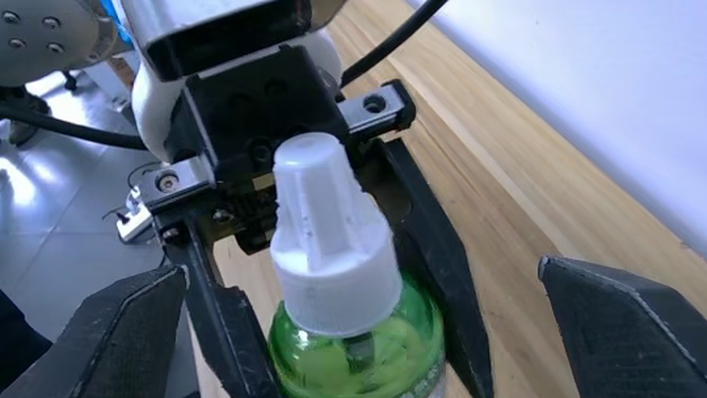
1. Do you know how wide the white cap is? A rough figure will do. Say it as you would aloud.
One inch.
